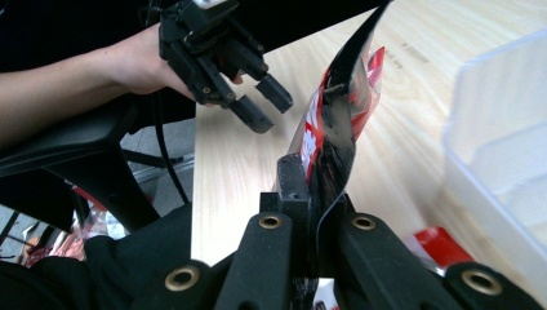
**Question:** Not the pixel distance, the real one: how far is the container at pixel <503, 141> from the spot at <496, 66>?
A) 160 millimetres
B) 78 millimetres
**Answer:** B) 78 millimetres

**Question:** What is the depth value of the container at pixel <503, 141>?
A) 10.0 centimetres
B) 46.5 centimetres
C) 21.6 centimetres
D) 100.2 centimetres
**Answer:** C) 21.6 centimetres

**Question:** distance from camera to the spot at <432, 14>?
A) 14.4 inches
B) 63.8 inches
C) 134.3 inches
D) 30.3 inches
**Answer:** A) 14.4 inches

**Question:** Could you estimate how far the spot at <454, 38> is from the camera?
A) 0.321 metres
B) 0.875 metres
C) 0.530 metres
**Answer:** A) 0.321 metres

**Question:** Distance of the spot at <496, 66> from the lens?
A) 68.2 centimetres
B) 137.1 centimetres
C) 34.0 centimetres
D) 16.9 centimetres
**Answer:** D) 16.9 centimetres

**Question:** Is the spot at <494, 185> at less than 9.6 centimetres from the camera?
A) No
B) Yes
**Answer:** A) No

